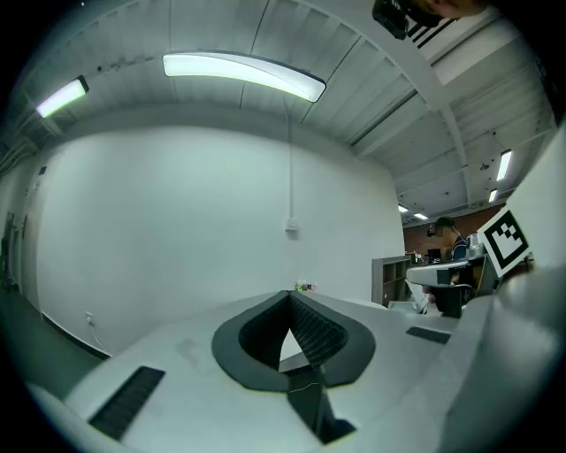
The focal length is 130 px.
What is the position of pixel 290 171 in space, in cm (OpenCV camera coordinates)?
(4.8, -50.7, 117.5)

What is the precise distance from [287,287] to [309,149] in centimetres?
138.6

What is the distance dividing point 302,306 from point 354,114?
6.406ft

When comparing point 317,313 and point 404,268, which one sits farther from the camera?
point 404,268

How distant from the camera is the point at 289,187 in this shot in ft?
3.714

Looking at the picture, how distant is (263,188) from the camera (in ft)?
3.413

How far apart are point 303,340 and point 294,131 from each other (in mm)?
1713

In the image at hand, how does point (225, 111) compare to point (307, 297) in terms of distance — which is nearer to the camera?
point (307, 297)

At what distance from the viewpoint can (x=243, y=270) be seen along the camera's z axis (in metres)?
0.856

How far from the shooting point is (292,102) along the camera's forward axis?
111.7 cm

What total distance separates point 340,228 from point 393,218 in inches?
49.44

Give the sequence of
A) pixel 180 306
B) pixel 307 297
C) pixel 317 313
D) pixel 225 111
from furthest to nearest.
pixel 225 111 → pixel 180 306 → pixel 307 297 → pixel 317 313

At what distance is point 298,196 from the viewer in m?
1.144

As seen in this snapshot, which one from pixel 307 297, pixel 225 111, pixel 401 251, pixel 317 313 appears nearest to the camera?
pixel 317 313

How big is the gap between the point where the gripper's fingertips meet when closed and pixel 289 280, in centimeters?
91.9

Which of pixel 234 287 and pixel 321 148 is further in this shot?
pixel 321 148

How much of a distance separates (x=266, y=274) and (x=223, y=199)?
62.4cm

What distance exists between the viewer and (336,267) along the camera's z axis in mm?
1139

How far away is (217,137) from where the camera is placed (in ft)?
3.217

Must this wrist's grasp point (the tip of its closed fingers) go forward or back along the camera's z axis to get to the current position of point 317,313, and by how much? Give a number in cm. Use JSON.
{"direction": "back", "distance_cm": 3.8}

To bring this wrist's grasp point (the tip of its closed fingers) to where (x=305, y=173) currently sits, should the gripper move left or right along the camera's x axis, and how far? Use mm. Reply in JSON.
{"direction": "right", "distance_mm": 188}

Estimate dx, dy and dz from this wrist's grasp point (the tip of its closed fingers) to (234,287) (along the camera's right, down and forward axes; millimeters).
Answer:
(-343, 358, 699)

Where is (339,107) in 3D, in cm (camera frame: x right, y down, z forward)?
(60.2, -133.1, 114.1)

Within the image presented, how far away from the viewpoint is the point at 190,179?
84.0 cm

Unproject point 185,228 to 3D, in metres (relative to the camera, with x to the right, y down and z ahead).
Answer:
(-0.667, 0.017, 0.769)

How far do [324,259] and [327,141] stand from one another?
1.463m

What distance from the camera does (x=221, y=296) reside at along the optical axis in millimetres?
764
